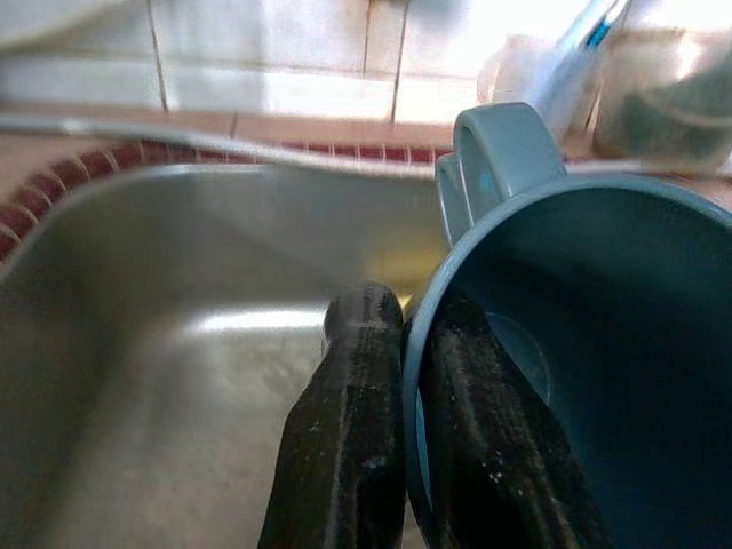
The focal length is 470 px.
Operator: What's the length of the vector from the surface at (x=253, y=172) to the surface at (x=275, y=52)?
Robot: They're about 10.9 cm apart.
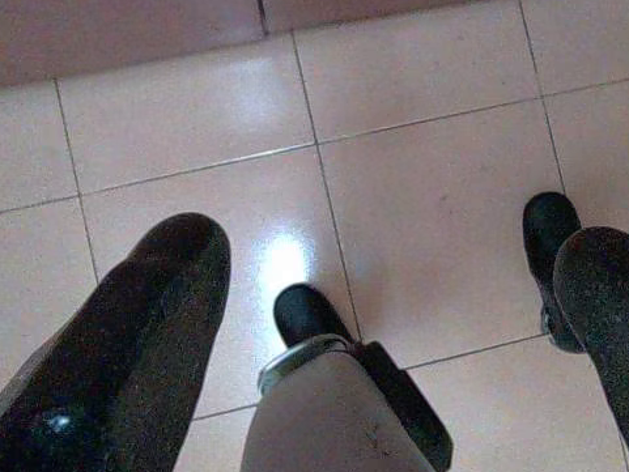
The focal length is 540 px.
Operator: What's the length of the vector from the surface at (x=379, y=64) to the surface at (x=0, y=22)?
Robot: They're about 39.3 cm apart.
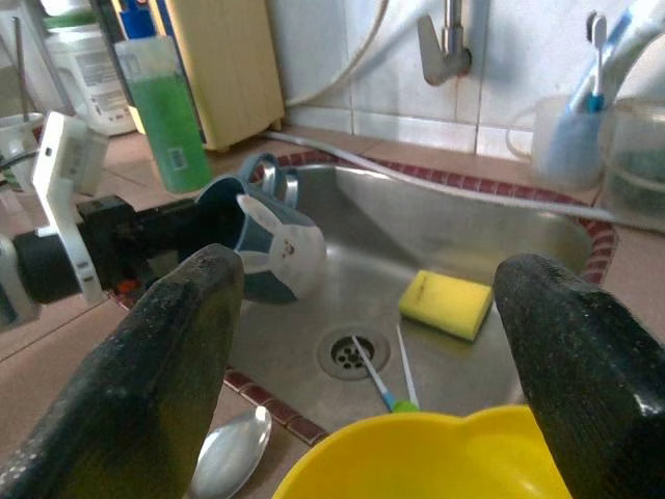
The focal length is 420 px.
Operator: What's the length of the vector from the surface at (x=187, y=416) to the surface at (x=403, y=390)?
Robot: They're about 39.4 cm apart.
